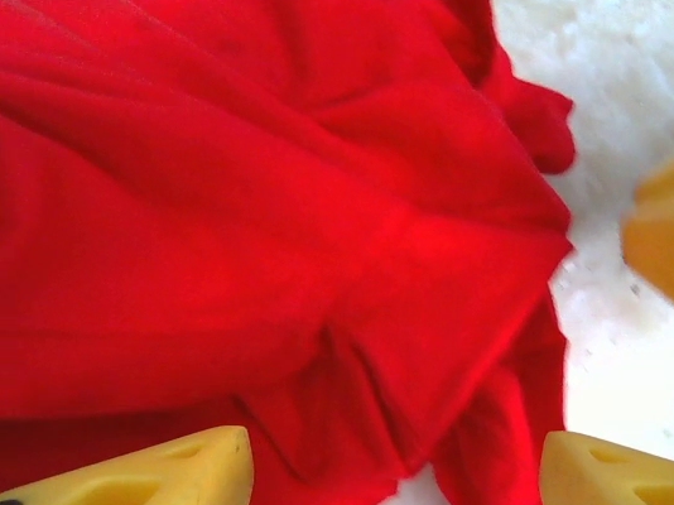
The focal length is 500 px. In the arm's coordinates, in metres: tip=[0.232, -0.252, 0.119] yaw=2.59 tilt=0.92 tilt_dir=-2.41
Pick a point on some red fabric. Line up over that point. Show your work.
Red fabric: pixel (282, 221)
Going straight down, the gripper lands at: (311, 468)
Offset right in the picture ≈ -0.022 m
Offset up in the picture ≈ 0.071 m
Picture right, in the arm's axes = (cos(yaw), sin(yaw)) = (cos(2.59), sin(2.59)) = (-0.852, 0.524)
Picture up, in the arm's axes = (-sin(yaw), cos(yaw)) = (-0.524, -0.852)
Move = offset right × picture right + offset up × picture up = -0.022 × (-0.852, 0.524) + 0.071 × (-0.524, -0.852) = (-0.018, -0.072) m
New position = tip + move = (0.232, -0.252) + (-0.018, -0.072) = (0.214, -0.324) m
Distance to move = √((-0.018)² + (-0.072)²) = 0.074 m
Lined up already (within 0.02 m)? 0.074 ≥ 0.02, so no
